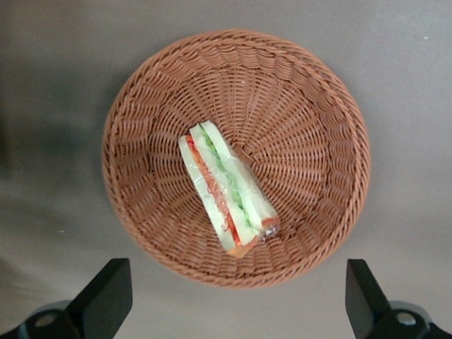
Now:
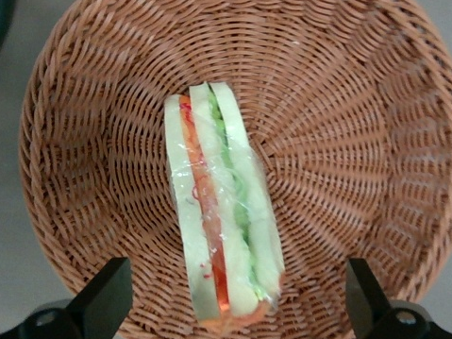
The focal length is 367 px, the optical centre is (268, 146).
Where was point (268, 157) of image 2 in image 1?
[248, 155]
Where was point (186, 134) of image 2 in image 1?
[195, 159]
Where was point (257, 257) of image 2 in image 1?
[248, 214]
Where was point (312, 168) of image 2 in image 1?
[277, 153]
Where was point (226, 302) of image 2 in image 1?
[239, 240]
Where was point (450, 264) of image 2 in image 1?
[388, 186]
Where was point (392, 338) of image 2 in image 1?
on the gripper
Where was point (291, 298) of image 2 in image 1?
[291, 234]
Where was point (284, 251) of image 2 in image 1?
[278, 208]
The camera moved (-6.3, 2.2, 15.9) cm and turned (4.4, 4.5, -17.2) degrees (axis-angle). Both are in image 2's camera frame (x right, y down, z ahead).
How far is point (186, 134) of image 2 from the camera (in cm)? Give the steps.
In image 1: (195, 159)
Lens distortion: small
With the camera's turn undone = (195, 159) rotated by (-4.4, -4.5, 17.2) degrees = (160, 160)
Parallax in x = 160 - 186 = -26 px
Pixels from centre = 160 - 268 = -108 px
Depth = (focal length * move right - pixels from centre * move ahead) / parallax = (367 * (-6.3) - (-108) * 15.9) / (-26) = (-2312.1 - (-1717.2)) / (-26) = -594.9 / (-26) = 22.9 cm
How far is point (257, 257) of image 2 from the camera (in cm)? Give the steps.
In image 1: (248, 214)
Lens distortion: small
With the camera's turn undone = (248, 214) rotated by (-4.4, -4.5, 17.2) degrees = (195, 230)
Parallax in x = 195 - 257 = -62 px
Pixels from centre = 195 - 268 = -73 px
Depth = (focal length * move right - pixels from centre * move ahead) / parallax = (367 * (-6.3) - (-73) * 15.9) / (-62) = (-2312.1 - (-1160.7)) / (-62) = -1151.4 / (-62) = 18.6 cm
